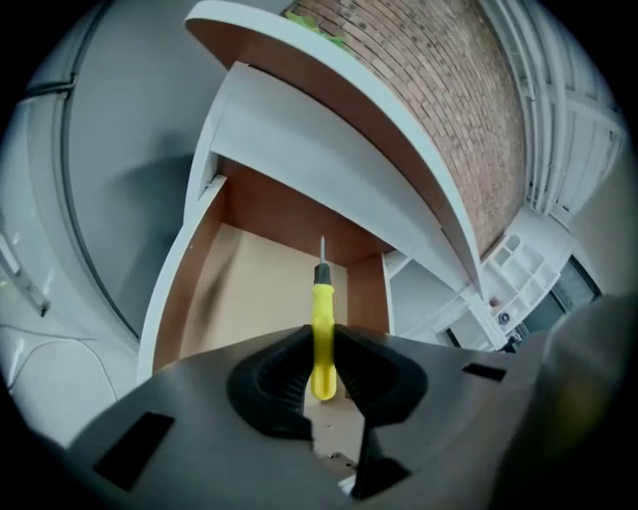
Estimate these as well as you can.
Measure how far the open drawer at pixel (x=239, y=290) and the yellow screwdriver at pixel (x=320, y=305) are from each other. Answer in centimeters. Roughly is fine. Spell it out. Fourteen centimetres.
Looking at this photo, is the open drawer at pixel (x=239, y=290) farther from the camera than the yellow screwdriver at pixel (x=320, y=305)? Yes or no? Yes.
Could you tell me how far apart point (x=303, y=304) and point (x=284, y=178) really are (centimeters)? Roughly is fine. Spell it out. Nineteen centimetres.
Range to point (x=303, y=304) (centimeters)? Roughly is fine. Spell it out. Twenty-four centimetres.
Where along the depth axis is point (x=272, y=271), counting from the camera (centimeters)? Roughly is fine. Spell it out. Twenty-three centimetres.
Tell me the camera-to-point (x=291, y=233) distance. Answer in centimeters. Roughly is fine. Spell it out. Twenty-three centimetres.
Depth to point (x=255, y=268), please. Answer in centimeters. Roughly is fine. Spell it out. Twenty-two centimetres.
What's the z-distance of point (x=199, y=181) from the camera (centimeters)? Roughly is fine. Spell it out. Eleven centimetres.
